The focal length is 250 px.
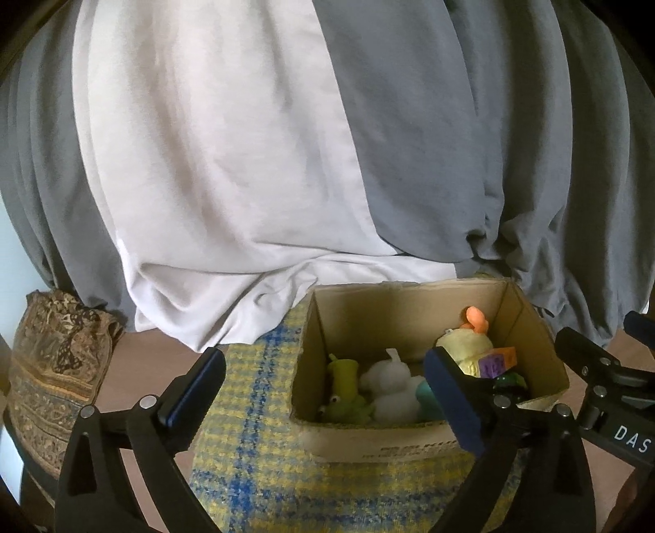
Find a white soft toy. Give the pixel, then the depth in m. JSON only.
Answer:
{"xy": [389, 386], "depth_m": 0.252}

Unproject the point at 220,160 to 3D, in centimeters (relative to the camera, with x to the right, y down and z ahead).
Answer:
(-14.1, -16.0, 29.5)

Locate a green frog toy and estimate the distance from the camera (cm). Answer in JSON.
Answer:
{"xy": [344, 406], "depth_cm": 22.6}

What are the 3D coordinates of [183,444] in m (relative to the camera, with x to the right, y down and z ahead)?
(-0.048, 0.056, 0.062)

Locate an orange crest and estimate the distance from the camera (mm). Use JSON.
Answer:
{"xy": [476, 319], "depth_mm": 238}

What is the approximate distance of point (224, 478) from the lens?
0.721 ft

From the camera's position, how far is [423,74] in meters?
0.203

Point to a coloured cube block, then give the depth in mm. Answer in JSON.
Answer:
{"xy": [498, 361], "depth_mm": 188}

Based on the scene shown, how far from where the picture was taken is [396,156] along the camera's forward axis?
12.12 inches

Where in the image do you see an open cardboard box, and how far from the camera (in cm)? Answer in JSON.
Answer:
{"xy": [409, 445], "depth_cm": 16.6}

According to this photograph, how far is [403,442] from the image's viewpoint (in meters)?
0.159

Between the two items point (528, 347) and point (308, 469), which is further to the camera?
point (308, 469)

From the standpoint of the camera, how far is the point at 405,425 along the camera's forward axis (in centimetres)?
13.6

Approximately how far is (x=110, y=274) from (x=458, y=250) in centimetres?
76.6

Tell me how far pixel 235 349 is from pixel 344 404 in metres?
0.238

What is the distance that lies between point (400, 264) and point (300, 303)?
0.649ft

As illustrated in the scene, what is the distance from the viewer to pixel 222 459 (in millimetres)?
242

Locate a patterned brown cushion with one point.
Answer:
(53, 369)

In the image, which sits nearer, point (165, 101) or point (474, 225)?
point (165, 101)

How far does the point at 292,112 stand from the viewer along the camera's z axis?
0.257m

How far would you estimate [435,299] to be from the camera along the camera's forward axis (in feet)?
0.825

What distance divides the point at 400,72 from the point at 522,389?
1.204 feet
